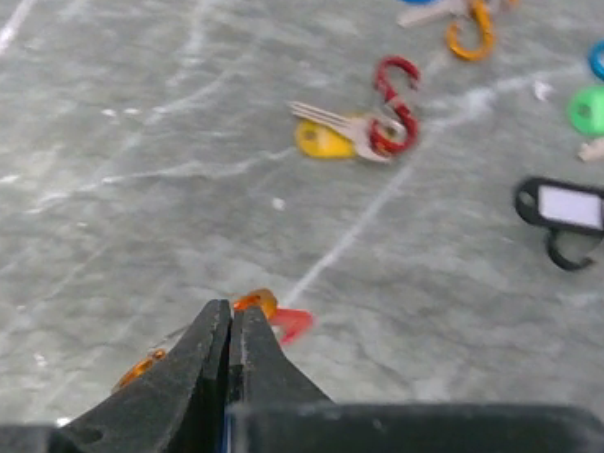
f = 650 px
Euclidean the orange clip at 482,17–the black-tagged key at 575,211 (inches): 4.3
the point at 228,242 depth value (inches): 11.2
the orange clip at 482,17 distance from viewpoint (inches): 12.8
true distance the point at 590,334 to the red clip at 405,133 (inches): 4.7
depth of the red clip at 405,133 (inches): 12.0
the black-tagged key at 575,211 depth from viewpoint (inches): 11.2
